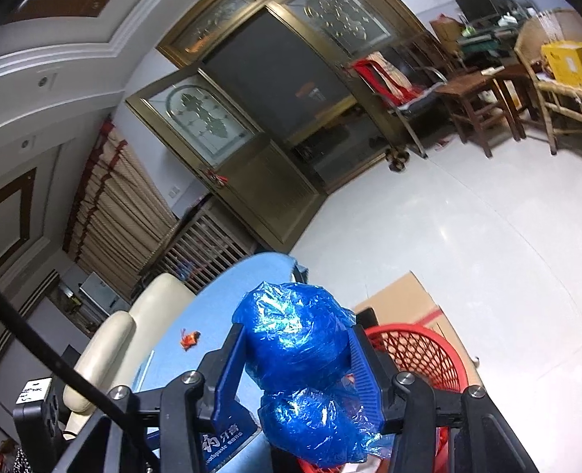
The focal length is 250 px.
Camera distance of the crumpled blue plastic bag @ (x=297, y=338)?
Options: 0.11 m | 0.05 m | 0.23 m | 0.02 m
0.11 m

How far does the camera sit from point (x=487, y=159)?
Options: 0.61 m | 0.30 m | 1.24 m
1.24 m

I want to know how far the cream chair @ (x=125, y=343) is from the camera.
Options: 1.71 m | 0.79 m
0.79 m

